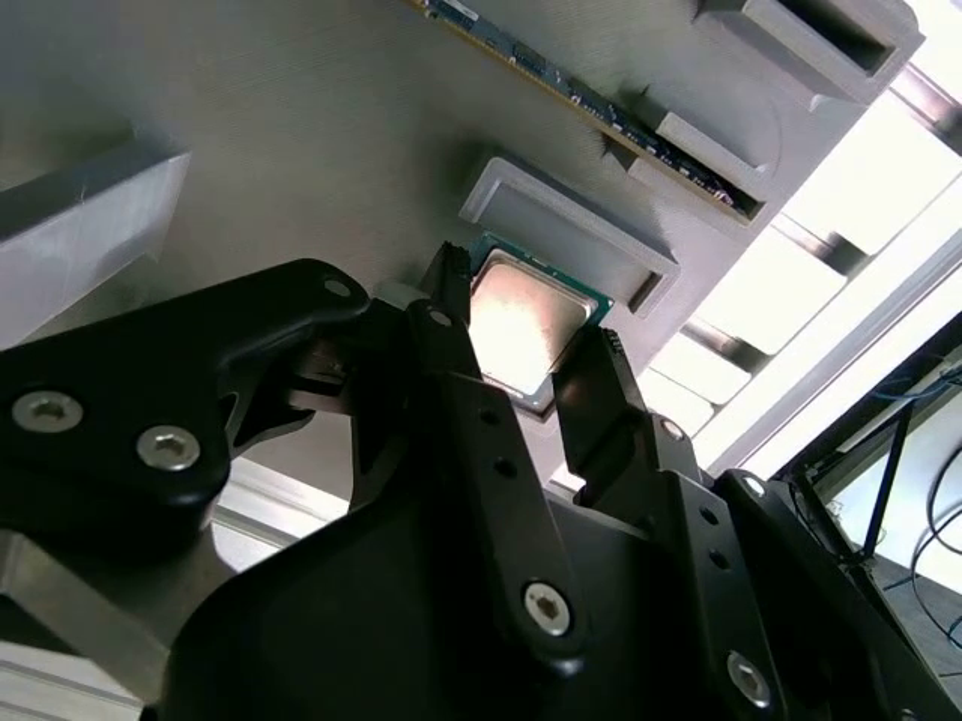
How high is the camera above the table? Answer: It's 15.5 centimeters up.
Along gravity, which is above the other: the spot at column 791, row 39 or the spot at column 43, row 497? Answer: The spot at column 43, row 497 is higher.
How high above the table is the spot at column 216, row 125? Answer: It's 0.0 centimeters up.
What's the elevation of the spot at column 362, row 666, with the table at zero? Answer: Its height is 12.4 centimeters.
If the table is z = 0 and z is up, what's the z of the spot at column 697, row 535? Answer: Its height is 9.5 centimeters.
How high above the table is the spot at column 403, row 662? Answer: It's 12.2 centimeters up.
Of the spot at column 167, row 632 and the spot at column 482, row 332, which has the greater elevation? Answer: The spot at column 167, row 632 is higher.
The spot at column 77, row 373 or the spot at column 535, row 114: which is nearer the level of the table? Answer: The spot at column 535, row 114 is lower.
